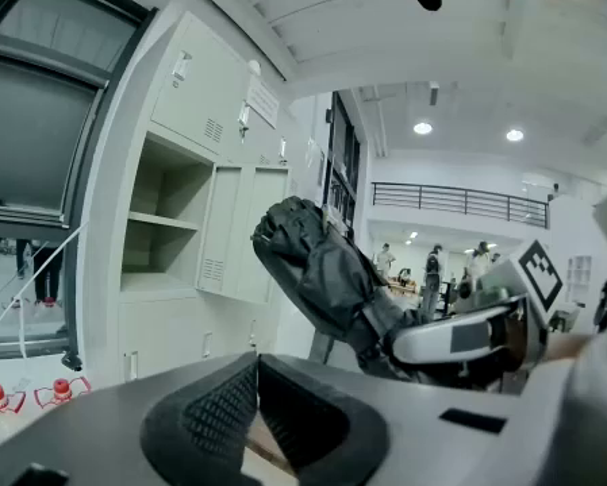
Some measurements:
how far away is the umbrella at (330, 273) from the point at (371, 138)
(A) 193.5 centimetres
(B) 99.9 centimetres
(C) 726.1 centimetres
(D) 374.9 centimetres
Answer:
C
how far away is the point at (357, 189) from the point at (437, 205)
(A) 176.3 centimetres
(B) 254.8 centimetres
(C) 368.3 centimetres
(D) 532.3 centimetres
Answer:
B
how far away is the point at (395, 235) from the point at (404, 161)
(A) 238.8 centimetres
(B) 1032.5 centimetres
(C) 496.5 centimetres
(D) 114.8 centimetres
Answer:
A
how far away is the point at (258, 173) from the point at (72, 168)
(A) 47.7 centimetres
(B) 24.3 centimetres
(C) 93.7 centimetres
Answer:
C
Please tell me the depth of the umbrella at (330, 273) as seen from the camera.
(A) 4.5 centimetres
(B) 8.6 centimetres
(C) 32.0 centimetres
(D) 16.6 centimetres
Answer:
D
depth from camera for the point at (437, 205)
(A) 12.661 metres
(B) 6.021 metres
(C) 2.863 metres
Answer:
B
